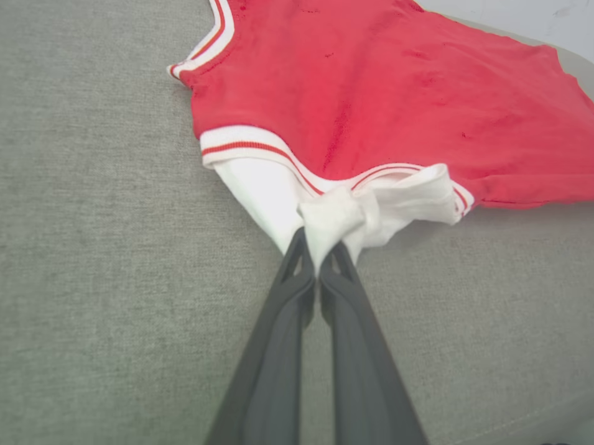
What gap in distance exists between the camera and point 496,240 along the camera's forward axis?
197 mm

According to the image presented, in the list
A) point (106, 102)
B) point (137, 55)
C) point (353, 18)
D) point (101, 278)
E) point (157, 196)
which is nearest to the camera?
point (101, 278)

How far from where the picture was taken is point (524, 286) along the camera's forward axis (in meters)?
0.19

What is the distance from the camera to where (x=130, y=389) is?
13.2cm

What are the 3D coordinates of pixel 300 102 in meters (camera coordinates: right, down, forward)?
(0.003, -0.082, 0.206)

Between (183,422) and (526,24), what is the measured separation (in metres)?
0.92

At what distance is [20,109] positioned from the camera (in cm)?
17.6

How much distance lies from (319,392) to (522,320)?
14.0cm

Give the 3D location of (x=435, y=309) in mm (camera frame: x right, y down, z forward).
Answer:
(80, 51, 168)

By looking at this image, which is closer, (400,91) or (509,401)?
(509,401)

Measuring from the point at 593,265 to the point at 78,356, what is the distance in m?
0.33

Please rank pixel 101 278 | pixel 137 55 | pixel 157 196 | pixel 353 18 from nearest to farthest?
1. pixel 101 278
2. pixel 157 196
3. pixel 137 55
4. pixel 353 18

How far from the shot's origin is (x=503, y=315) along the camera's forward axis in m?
0.18

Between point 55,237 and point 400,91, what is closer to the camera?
point 55,237

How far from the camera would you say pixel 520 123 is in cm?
24.8

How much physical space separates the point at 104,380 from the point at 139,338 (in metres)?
0.02

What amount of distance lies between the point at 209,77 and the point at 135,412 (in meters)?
0.18

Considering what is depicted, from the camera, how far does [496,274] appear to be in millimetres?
186

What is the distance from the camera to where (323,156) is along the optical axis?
0.622 feet

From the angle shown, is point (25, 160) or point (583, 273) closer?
point (25, 160)

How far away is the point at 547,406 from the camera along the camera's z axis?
16.1 centimetres

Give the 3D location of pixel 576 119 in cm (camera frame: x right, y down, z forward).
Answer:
(28.6, -10.6, 27.1)

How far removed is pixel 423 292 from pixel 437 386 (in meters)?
0.05
